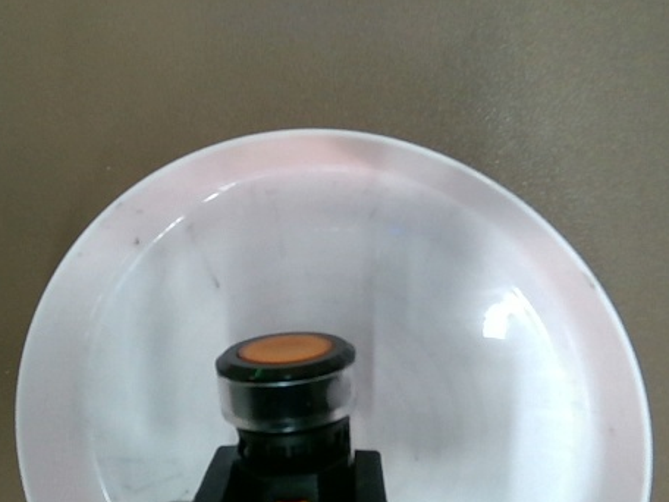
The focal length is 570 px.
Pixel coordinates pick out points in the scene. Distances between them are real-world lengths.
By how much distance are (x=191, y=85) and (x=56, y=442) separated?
121 mm

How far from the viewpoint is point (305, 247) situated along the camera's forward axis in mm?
172

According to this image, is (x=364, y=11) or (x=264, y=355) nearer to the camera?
(x=264, y=355)

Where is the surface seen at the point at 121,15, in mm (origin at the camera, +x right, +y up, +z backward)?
(-66, 73, -179)

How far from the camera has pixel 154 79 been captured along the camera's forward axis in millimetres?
179

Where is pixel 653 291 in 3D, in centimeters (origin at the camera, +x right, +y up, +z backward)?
(9.3, -1.2, -16.4)

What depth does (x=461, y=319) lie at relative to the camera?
0.17m

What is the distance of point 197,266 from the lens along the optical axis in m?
0.18

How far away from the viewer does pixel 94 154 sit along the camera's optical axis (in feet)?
0.60

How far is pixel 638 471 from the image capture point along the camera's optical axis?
0.15 metres

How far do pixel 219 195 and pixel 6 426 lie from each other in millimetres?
115

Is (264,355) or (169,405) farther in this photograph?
(169,405)

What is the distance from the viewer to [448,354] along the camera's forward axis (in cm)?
17.0

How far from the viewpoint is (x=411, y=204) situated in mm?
165

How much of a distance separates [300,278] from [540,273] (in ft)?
0.23

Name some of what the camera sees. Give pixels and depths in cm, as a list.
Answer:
- orange switch (285,401): 13.4 cm

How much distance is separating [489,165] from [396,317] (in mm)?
53
